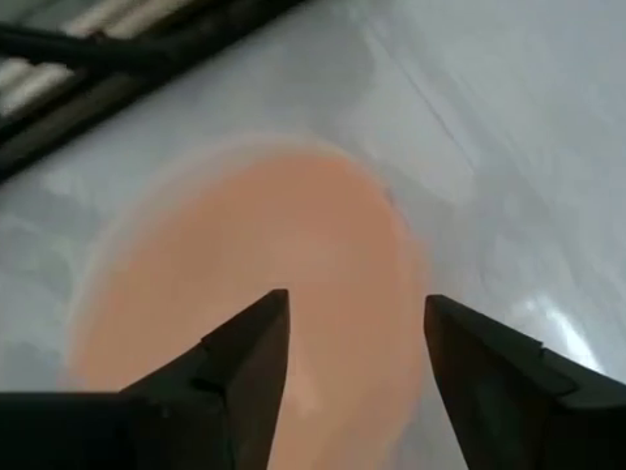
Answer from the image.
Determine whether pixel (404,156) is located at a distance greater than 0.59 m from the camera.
no

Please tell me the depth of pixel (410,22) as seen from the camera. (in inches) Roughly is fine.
Depth: 13 in.

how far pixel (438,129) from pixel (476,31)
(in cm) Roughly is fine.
I get 9 cm.

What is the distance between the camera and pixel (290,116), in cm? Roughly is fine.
About 35 cm from the camera.

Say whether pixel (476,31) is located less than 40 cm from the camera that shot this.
yes

